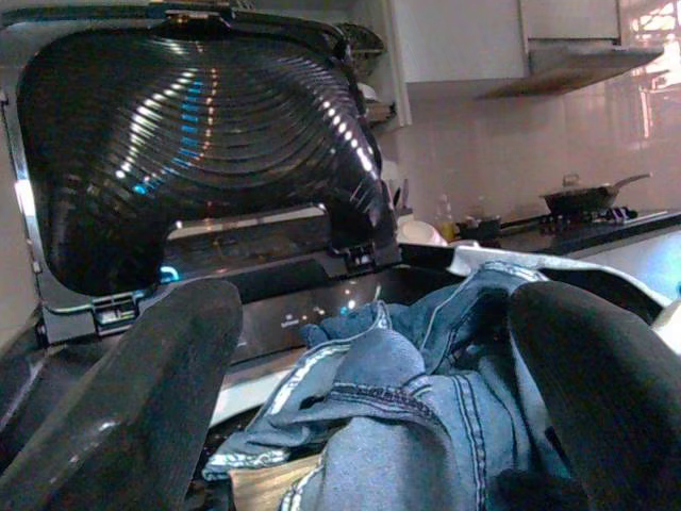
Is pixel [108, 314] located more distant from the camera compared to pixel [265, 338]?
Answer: Nope
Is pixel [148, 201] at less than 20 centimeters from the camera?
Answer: Nope
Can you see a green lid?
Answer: Nope
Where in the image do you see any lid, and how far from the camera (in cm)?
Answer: [180, 139], 50.4 centimeters
